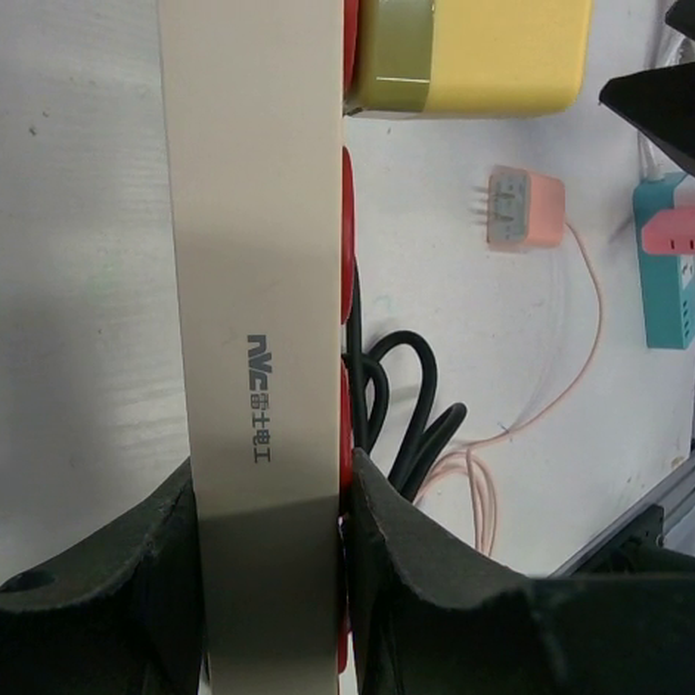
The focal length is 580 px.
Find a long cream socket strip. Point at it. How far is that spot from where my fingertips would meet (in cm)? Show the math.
Where the fingertips would meet: pixel (283, 454), depth ≈ 14.8 cm
Long cream socket strip: pixel (251, 73), depth ≈ 8.5 cm
Ahead = object depth - fingertip depth = 8.5 - 14.8 = -6.3 cm
Right of the fingertips ≈ -0.1 cm
Down from the fingertips ≈ -6.7 cm
Straight-line distance = √(ahead² + right² + down²) = √((-6.3)² + (-0.1)² + (-6.7)²) = 9.2 cm
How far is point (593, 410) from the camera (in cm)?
47.3
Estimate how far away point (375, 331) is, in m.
0.279
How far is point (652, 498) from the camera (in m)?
0.599
